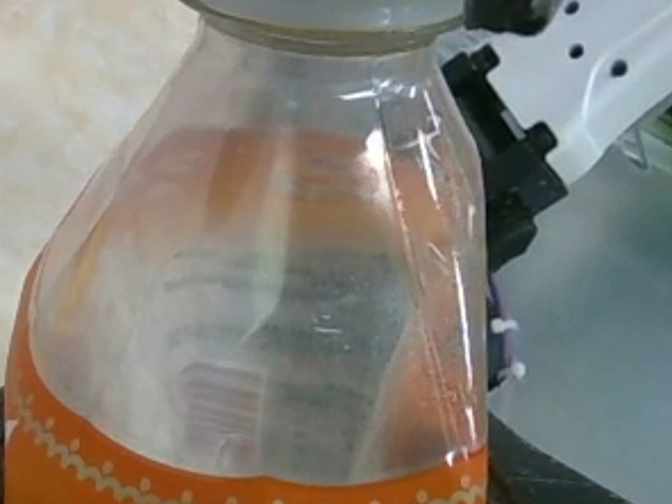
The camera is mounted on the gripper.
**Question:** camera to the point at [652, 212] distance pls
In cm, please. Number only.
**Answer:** 79.6

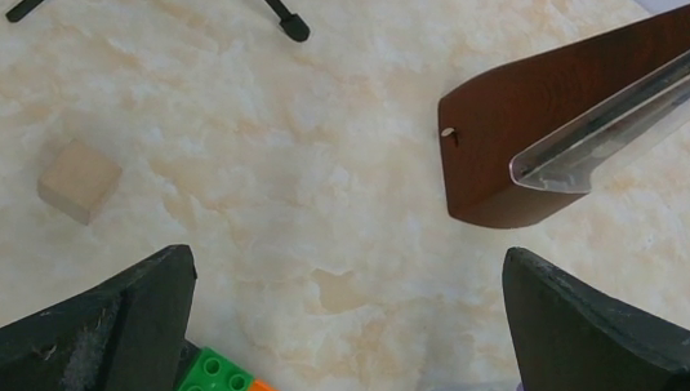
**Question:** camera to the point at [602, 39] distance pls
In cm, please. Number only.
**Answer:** 32.8

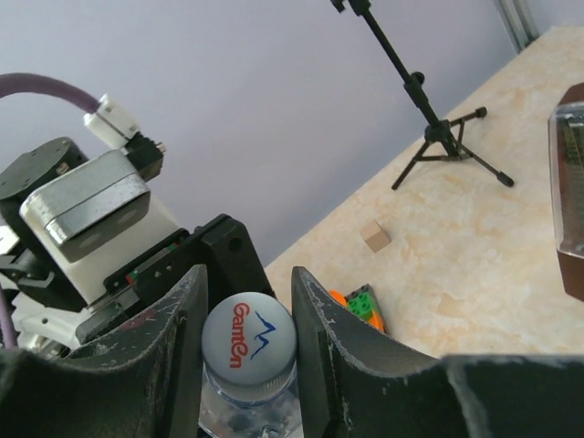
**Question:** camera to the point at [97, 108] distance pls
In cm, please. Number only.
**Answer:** 16.3

